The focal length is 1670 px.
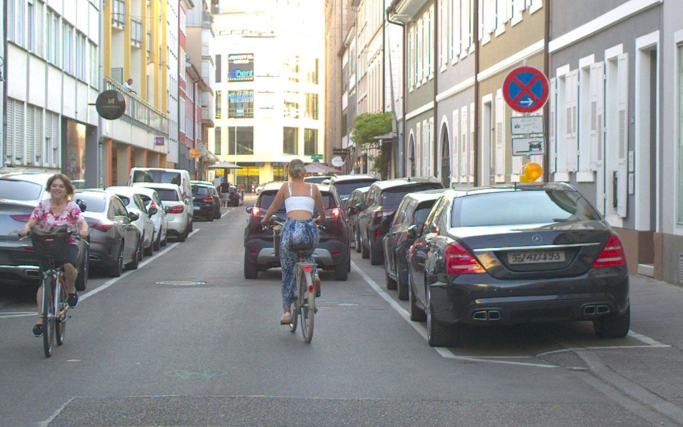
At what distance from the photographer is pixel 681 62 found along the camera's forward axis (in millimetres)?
22811

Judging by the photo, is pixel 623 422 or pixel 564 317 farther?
pixel 564 317

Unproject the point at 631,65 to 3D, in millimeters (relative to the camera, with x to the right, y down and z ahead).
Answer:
(4626, -2349, 26684)

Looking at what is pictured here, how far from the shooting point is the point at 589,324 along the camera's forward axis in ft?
51.4

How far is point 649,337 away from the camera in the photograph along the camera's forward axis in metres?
16.2

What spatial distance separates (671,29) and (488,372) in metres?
10.9

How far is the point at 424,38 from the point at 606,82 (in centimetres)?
3707

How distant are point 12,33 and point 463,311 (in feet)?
80.2

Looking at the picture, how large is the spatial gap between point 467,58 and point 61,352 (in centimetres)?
3591

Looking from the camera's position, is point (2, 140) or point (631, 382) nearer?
point (631, 382)

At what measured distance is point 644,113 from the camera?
25.2 metres

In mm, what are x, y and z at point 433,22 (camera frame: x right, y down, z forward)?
(3414, -7046, 61989)

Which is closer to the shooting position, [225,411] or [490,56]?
[225,411]

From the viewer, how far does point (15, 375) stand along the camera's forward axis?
43.5 feet

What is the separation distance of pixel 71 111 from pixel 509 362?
112ft

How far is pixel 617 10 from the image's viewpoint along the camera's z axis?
27329 millimetres

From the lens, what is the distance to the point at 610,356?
1450 centimetres

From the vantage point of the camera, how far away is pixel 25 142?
3928 cm

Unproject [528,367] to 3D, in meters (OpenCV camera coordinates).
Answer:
(1.60, 1.31, 14.29)

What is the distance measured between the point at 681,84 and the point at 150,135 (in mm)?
53321

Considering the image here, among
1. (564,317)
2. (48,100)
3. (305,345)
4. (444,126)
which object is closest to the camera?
(564,317)

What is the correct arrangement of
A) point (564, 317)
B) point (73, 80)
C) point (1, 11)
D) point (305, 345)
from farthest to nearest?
point (73, 80) > point (1, 11) > point (305, 345) > point (564, 317)

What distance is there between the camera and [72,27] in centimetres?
4815
